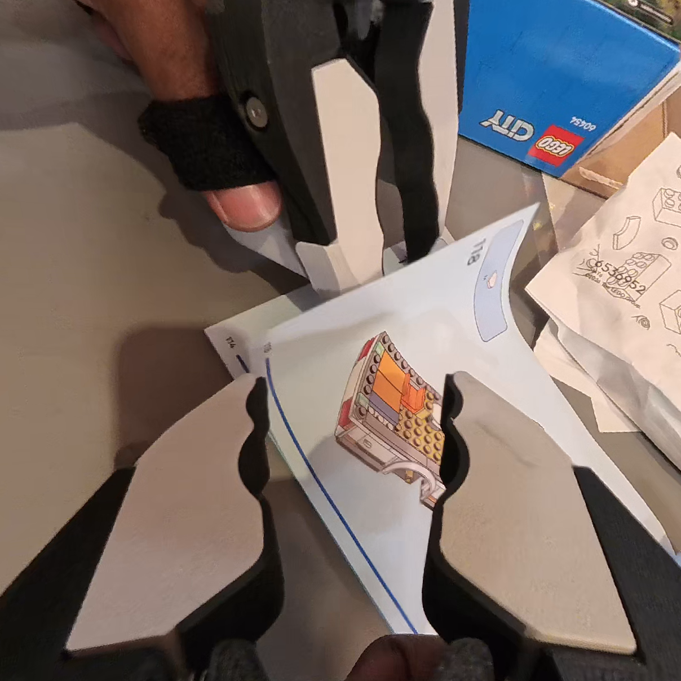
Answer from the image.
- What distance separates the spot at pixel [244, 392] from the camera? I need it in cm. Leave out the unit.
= 11.6
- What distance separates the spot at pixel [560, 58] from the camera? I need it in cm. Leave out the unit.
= 21.9
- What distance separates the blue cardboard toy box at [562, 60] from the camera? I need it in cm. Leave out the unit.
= 22.0
